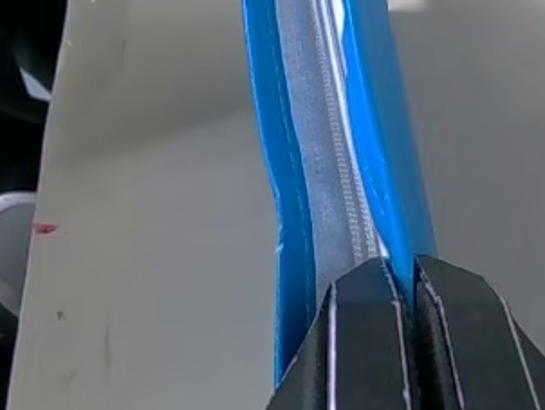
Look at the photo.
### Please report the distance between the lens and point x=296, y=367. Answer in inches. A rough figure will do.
approx. 3 inches

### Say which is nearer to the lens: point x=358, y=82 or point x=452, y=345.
point x=452, y=345

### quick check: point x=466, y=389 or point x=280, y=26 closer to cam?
point x=466, y=389

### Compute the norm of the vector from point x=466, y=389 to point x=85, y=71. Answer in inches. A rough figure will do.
approx. 9 inches

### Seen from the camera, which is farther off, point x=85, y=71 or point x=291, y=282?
point x=85, y=71

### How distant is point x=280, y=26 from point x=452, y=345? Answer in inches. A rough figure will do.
approx. 3 inches

